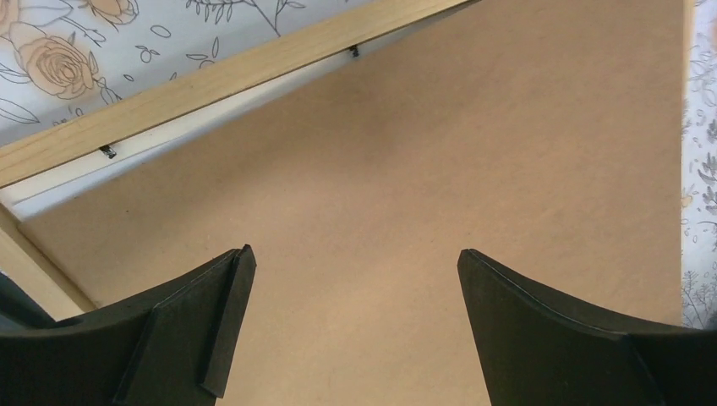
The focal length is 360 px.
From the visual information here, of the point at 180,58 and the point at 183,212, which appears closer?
the point at 180,58

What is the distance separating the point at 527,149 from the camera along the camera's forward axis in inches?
9.55

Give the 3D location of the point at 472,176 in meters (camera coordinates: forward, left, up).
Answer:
(0.241, -0.074, 0.020)

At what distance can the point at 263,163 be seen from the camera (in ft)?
0.668

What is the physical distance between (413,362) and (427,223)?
0.415 feet

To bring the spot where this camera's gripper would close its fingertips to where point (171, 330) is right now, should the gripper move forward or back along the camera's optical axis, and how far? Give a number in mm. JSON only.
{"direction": "back", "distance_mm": 64}

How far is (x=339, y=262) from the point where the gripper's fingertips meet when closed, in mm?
91

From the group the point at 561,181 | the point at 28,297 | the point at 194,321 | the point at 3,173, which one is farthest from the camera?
the point at 561,181

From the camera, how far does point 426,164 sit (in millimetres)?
229

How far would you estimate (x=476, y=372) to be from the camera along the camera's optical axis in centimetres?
32.6

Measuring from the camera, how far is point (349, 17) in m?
0.182

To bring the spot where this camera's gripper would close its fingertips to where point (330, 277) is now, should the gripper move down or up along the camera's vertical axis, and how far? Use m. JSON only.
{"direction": "down", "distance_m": 0.028}

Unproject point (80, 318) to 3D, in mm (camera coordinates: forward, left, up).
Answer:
(76, 59, -24)

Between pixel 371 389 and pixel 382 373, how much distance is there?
1.9cm

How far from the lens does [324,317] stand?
0.254m

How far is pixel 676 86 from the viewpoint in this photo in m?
0.251

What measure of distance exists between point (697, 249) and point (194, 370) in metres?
0.427

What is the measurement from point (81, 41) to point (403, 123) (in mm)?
162

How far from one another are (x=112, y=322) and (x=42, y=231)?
169mm

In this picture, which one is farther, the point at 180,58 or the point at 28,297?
the point at 28,297

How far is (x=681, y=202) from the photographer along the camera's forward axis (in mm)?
299

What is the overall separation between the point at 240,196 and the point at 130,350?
0.473 ft

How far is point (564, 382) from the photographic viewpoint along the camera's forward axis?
0.074 metres

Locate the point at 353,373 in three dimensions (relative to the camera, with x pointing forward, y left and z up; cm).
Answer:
(28.5, 0.5, -13.1)

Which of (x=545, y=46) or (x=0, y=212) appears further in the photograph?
(x=545, y=46)

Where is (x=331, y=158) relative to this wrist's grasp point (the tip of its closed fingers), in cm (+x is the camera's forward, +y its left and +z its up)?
(6.3, 1.5, 4.7)

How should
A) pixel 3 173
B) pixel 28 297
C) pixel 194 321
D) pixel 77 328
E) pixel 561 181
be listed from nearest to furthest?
1. pixel 77 328
2. pixel 194 321
3. pixel 3 173
4. pixel 28 297
5. pixel 561 181
